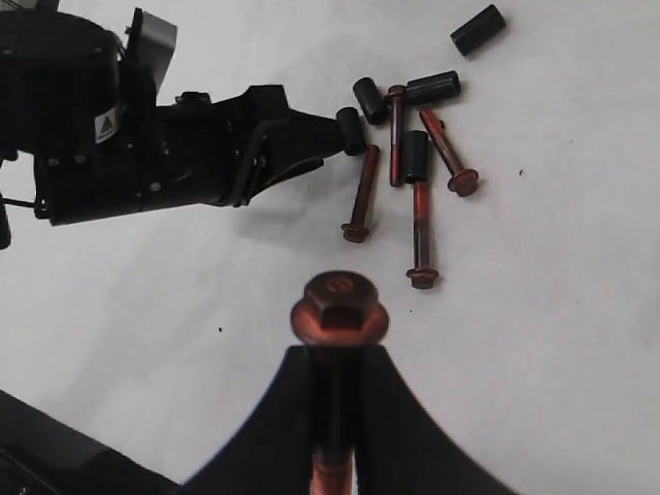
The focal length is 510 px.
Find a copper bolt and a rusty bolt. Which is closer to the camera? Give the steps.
Copper bolt: at (423, 275), depth ≈ 31.8 cm
Rusty bolt: at (340, 314), depth ≈ 9.5 cm
Depths: 9.5 < 31.8
Answer: rusty bolt
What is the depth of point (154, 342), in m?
0.440
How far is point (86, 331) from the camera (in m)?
0.490
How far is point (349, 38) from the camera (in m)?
0.421
